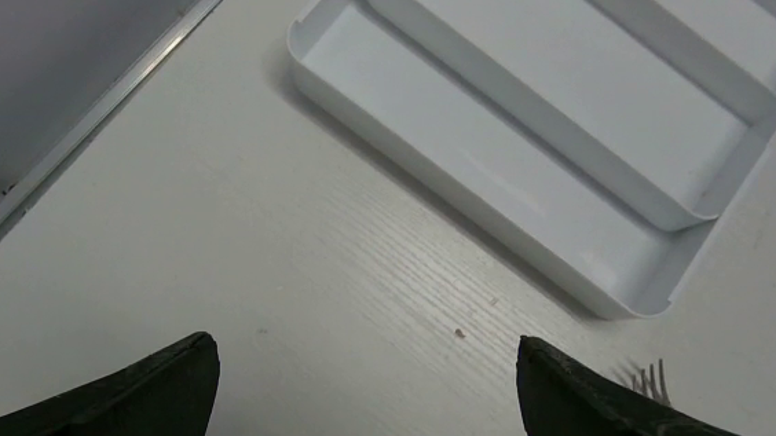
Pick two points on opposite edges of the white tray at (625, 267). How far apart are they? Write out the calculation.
Physical size ≈ 26.8 cm
Edges: (310, 6), (679, 289)
Size in the image = sqrt((679 - 310)^2 + (289 - 6)^2) = 465 px
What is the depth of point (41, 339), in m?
0.32
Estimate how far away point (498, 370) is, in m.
0.34
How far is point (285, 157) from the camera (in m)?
0.34
